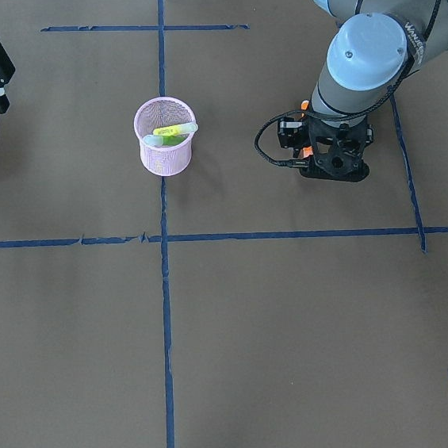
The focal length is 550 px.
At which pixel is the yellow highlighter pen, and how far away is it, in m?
(171, 131), 0.836 m
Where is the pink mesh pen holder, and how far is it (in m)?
(155, 113), 0.857 m
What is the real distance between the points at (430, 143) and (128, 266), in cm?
54.1
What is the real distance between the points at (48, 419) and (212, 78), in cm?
58.8
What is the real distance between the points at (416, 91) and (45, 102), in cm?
64.4
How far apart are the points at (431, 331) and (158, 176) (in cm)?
46.9
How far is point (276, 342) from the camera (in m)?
0.778
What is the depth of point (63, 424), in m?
0.724
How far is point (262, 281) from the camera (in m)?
0.816
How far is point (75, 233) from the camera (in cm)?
83.7
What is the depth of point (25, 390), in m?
0.742
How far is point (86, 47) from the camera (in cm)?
96.9
